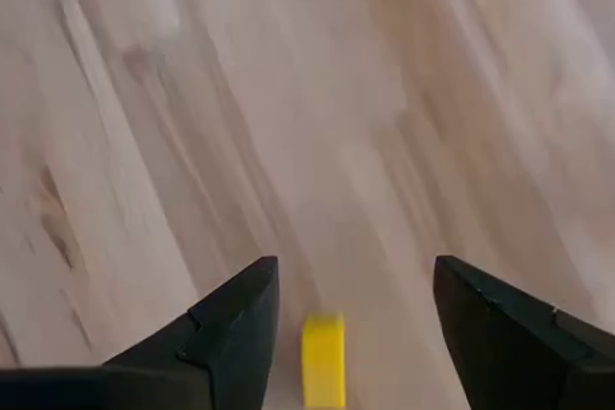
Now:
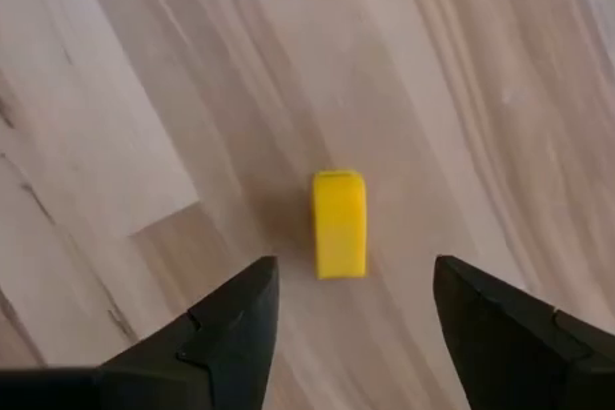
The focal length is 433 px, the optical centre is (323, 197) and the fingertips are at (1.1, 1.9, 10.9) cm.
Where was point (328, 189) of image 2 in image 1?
[314, 327]
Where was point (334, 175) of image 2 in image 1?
[322, 315]
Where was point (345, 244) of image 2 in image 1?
[327, 377]
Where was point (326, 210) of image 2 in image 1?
[312, 347]
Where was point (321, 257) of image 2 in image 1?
[307, 389]
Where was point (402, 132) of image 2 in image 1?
[379, 282]
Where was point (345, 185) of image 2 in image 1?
[329, 323]
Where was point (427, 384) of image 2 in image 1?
out of view
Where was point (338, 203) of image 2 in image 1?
[323, 340]
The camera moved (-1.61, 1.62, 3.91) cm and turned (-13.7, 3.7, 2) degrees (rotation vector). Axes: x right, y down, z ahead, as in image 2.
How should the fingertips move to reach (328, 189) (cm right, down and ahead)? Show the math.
Same point in image 1: (314, 327)
Lens distortion: small
Without the rotation = (314, 327) rotated by (13.7, -3.7, -2) degrees = (289, 221)
Disparity in x = 289 − 328 = -39 px
Pixels from centre = 289 − 323 = -34 px
Depth = (focal length × move right − pixels from centre × move ahead) ÷ disparity = (433 × (-1.61) − (-34) × 3.91) ÷ (-39) = (-697.13 − (-132.94)) ÷ (-39) = -564.19 ÷ (-39) = 14.5 cm
Right of the camera = (x − centre x) × depth ÷ focal length = (328 − 323) × 14.5 ÷ 433 = 0.2 cm
Down from the camera = (y − centre y) × depth ÷ focal length = (189 − 197) × 14.5 ÷ 433 = -0.3 cm
Offset = (right, down, depth) − fingertips = (0.2, -0.3, 14.5) − (1.1, 1.9, 10.9) = (-0.9, -2.2, 3.6) cm
Would the fingertips close on that exact spot? no
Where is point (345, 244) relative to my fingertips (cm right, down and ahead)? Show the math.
Same point in image 1: (327, 377)
Lens distortion: small
Without the rotation = (327, 377) rotated by (13.7, -3.7, -2) degrees = (304, 265)
Disparity in x = 304 − 345 = -41 px
Pixels from centre = 304 − 323 = -19 px
Depth = (focal length × move right − pixels from centre × move ahead) ÷ disparity = (433 × (-1.61) − (-19) × 3.91) ÷ (-41) = (-697.13 − (-74.29)) ÷ (-41) = -622.84 ÷ (-41) = 15.2 cm
Right of the camera = (x − centre x) × depth ÷ focal length = (345 − 323) × 15.2 ÷ 433 = 0.8 cm
Down from the camera = (y − centre y) × depth ÷ focal length = (244 − 197) × 15.2 ÷ 433 = 1.6 cm
Offset = (right, down, depth) − fingertips = (0.8, 1.6, 15.2) − (1.1, 1.9, 10.9) = (-0.3, -0.3, 4.3) cm
Would the fingertips close on that exact spot? no
